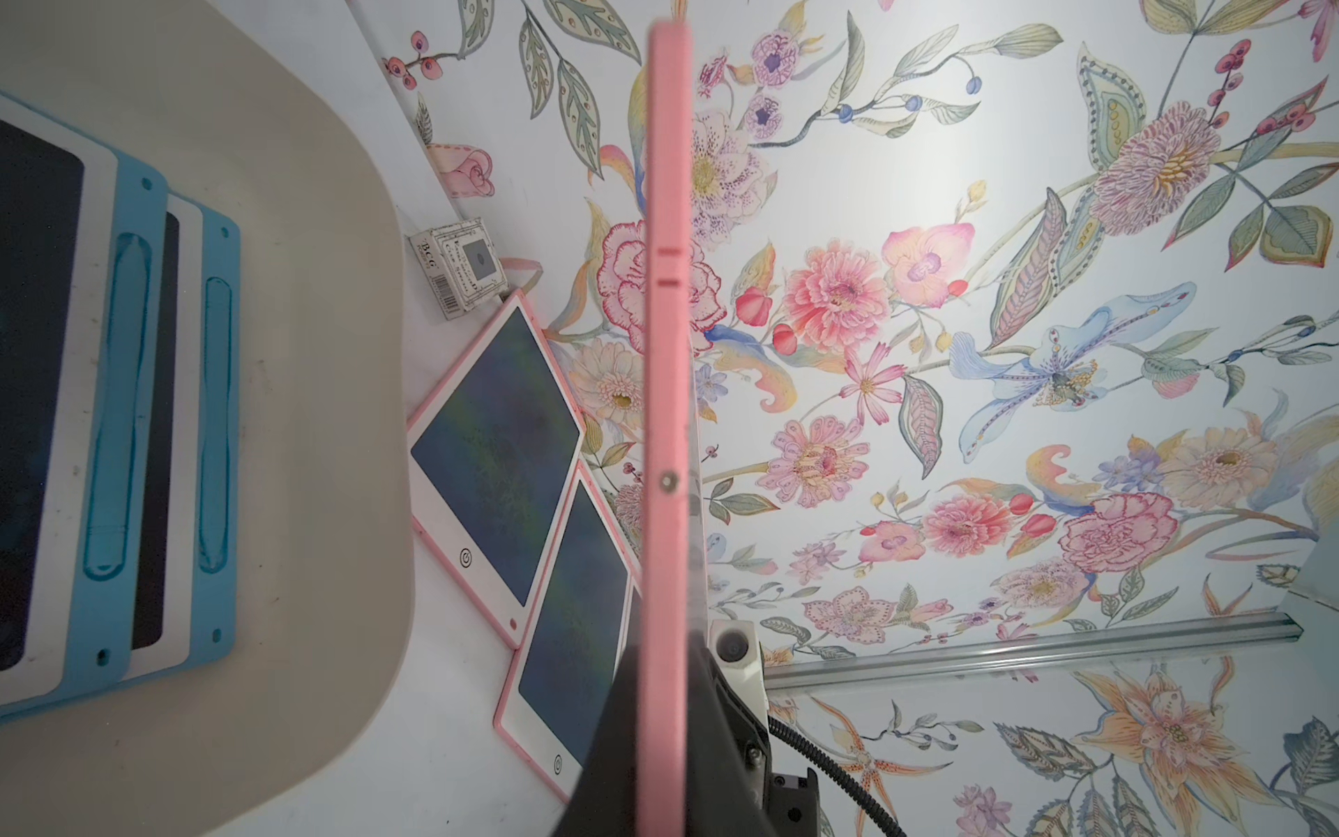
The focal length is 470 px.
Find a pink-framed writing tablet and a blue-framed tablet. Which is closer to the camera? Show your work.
Pink-framed writing tablet: at (662, 675), depth ≈ 6.4 cm
Blue-framed tablet: at (188, 533), depth ≈ 18.6 cm
Comparison: 6.4 < 18.6
Closer to the camera: pink-framed writing tablet
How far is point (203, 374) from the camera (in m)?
0.202
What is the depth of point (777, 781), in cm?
23.9
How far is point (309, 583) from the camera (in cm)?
21.2
